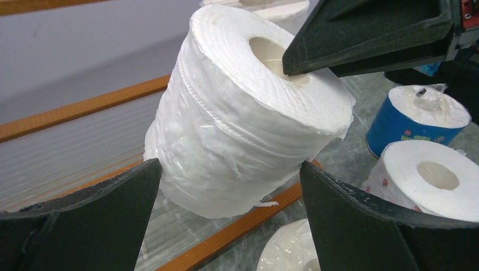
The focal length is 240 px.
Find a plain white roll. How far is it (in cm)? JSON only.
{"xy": [248, 121], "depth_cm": 10.2}
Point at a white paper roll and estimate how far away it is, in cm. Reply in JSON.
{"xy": [423, 177], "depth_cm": 26.7}
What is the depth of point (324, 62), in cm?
13.3
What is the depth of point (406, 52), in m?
0.14
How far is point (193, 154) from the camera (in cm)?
12.7
